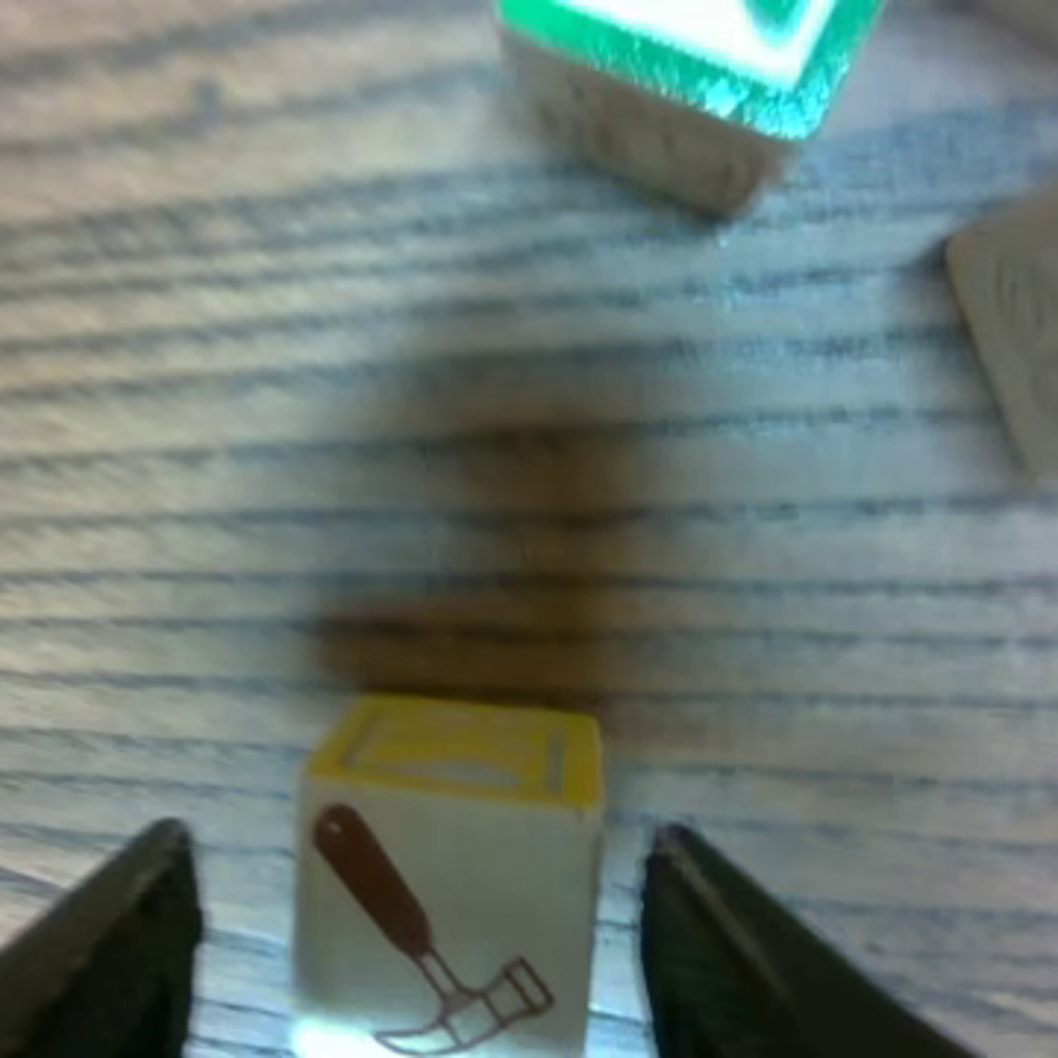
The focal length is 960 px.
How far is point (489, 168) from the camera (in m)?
0.113
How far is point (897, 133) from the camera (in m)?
0.105
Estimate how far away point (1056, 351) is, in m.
0.088
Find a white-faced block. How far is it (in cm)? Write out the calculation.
Pixel: (454, 797)
Opposite edges: (300, 876), (593, 884)
Size in the image = √((593 - 300)² + (884 - 876)²) = 293 px
Actual size ≈ 2.7 cm
Depth = focal length × actual size / size in the image = 960 × 2.7 / 293 = 8.8 cm
